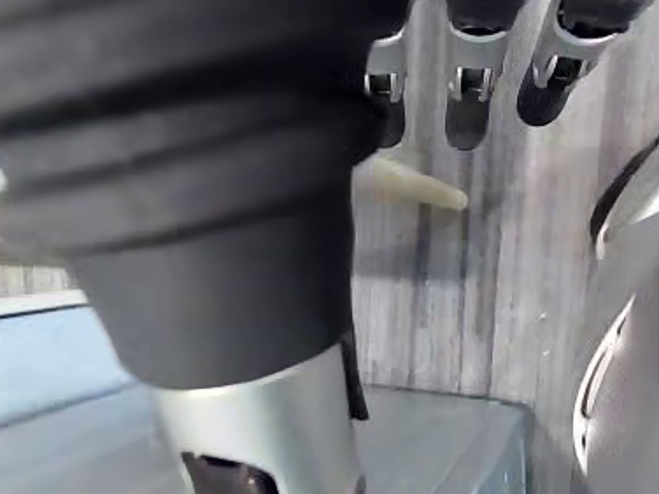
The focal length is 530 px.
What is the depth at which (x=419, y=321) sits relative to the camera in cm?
63.0

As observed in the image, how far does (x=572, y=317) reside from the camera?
1.806ft

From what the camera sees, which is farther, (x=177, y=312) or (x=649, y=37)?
(x=649, y=37)

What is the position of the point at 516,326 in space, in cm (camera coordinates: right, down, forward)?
(20.9, 9.0, 57.9)

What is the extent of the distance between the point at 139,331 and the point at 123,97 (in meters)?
0.027

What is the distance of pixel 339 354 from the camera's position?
0.072 metres

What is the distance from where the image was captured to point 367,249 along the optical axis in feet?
2.159

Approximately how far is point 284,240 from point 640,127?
0.569 m

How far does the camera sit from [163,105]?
2.14 inches

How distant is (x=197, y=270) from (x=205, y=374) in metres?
0.013

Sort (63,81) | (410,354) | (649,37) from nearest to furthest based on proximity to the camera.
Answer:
(63,81) < (649,37) < (410,354)

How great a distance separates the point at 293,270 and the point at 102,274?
21 millimetres

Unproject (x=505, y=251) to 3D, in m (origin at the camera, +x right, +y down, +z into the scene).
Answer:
(0.197, 0.004, 0.582)

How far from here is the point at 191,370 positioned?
2.57 inches

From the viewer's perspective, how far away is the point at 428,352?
626 mm

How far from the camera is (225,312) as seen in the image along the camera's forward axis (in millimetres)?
62

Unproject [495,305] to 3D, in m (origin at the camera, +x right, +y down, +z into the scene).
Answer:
(0.188, 0.067, 0.589)

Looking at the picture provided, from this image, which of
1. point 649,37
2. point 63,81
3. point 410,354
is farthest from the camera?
point 410,354

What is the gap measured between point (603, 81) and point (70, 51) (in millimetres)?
589

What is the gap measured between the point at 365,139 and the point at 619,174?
0.550m

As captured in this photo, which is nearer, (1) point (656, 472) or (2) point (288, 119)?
(2) point (288, 119)

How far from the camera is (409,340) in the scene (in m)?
0.637
